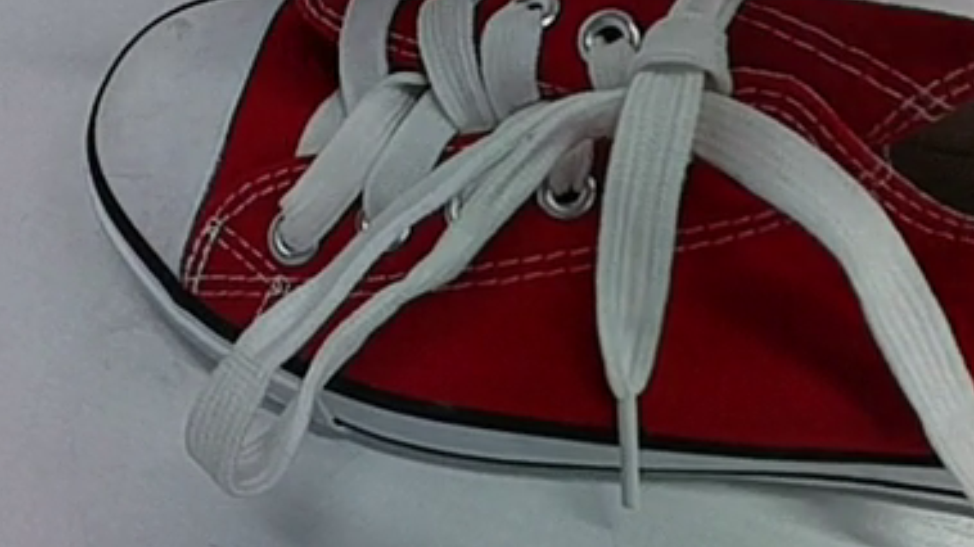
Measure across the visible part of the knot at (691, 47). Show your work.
Physical size ≈ 1.2 cm
Endpoints: (646, 36), (726, 57)
Apparent size = sqrt((726 - 646)^2 + (57 - 36)^2) = 83 px
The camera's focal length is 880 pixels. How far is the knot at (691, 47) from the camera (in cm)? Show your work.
Distance = focal length * physical size / apparent size = 880 * 1.2 / 83 = 12.7 cm
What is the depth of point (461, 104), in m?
0.14
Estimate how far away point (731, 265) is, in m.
0.14
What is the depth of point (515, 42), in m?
0.13
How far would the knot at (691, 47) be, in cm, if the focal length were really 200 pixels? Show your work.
Distance = focal length * physical size / apparent size = 200 * 1.2 / 83 = 2.9 cm
